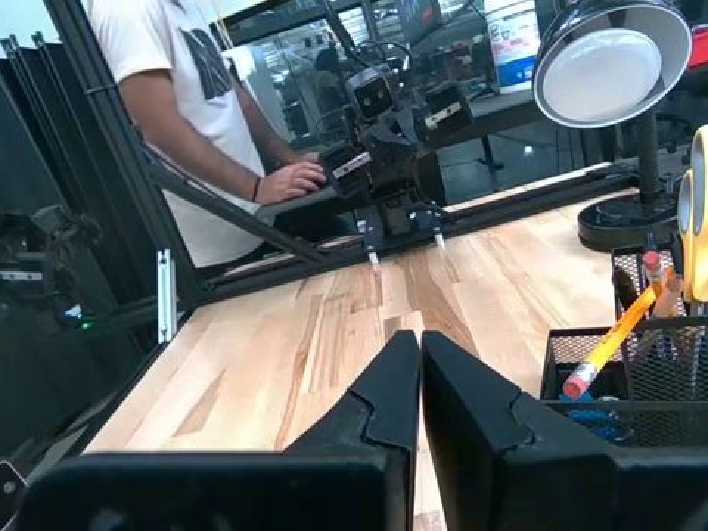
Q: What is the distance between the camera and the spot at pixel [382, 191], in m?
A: That's 0.73m.
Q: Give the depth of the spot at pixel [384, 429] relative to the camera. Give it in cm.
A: 6cm from the camera.
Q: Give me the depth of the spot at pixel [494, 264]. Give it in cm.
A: It's about 59cm away.
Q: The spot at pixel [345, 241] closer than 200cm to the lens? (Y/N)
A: Y
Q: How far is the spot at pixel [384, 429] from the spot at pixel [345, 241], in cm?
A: Roughly 76cm.
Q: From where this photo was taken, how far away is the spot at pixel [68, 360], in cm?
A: Estimated at 241cm.
